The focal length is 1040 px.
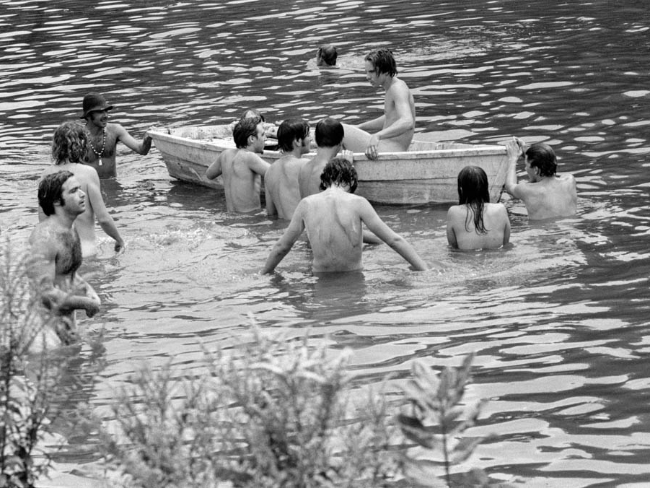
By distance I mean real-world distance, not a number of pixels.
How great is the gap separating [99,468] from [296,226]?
13.2 ft

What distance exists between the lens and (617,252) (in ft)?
31.5

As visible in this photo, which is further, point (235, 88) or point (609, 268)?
point (235, 88)

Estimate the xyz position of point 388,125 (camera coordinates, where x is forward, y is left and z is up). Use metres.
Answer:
(12.77, -0.78, 1.45)

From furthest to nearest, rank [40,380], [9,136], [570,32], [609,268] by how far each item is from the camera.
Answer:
1. [570,32]
2. [9,136]
3. [609,268]
4. [40,380]

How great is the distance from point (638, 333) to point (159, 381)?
15.0 feet

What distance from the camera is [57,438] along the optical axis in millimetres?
6505

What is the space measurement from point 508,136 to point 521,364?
7.22m

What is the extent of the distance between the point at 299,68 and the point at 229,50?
2.46 meters

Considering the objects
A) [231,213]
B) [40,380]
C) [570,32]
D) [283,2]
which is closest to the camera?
[40,380]

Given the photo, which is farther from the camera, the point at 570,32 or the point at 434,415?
the point at 570,32

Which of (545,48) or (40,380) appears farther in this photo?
(545,48)

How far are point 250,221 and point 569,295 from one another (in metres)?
4.61

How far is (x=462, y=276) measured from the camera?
9.43 meters

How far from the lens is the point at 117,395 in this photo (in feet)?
13.7

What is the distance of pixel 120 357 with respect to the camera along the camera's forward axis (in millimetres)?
8010

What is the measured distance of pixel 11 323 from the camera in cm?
456

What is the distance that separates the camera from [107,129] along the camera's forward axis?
542 inches

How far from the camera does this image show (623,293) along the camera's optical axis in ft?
27.9

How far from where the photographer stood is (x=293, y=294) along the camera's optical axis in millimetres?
9396

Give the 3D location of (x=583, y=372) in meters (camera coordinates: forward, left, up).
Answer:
(6.98, -1.73, -0.86)

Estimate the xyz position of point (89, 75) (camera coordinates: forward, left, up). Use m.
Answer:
(19.57, 4.45, 3.17)

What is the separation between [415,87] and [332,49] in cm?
185
